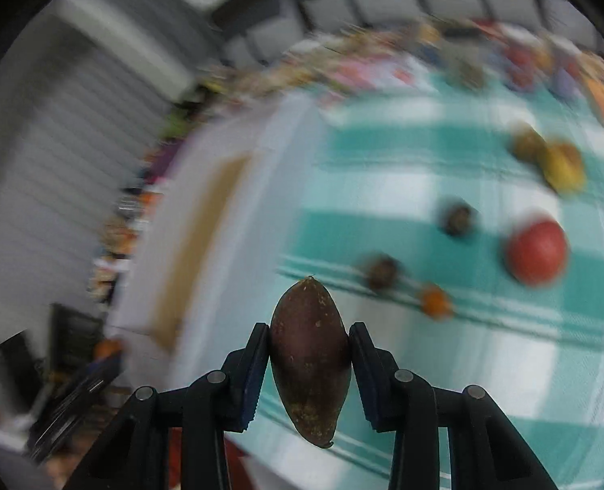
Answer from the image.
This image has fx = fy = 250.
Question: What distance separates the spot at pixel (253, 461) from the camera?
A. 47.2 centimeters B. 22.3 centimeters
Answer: B.

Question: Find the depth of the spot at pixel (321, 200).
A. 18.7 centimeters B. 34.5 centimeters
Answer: B.

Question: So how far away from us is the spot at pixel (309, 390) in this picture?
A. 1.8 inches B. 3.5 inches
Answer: B.

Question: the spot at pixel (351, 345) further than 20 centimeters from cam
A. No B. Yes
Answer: A.

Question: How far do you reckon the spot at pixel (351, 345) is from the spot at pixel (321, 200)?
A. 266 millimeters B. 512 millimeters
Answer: A.

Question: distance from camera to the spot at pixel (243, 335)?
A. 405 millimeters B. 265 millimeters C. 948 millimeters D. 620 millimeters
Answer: B.

